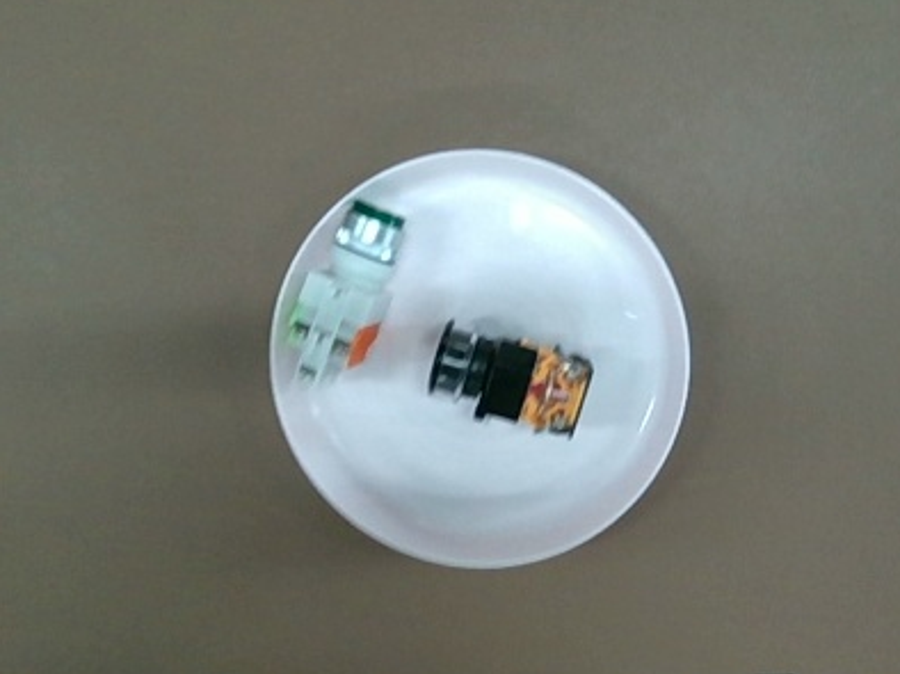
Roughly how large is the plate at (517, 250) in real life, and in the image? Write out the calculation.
Real size ≈ 18.3 cm
Edge pixels: (270, 358), (688, 358)
Size in the image = 688 − 270 = 418 px
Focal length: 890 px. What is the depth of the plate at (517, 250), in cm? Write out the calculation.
Distance from the camera = focal length × real size ÷ size in the image = 890 × 18.3 ÷ 418 = 39.0 cm
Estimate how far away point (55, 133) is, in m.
0.395
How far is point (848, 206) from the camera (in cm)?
38.5
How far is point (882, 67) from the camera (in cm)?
37.6
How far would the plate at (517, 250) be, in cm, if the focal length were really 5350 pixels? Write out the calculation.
Distance from the camera = focal length × real size ÷ size in the image = 5350 × 18.3 ÷ 418 = 234.2 cm
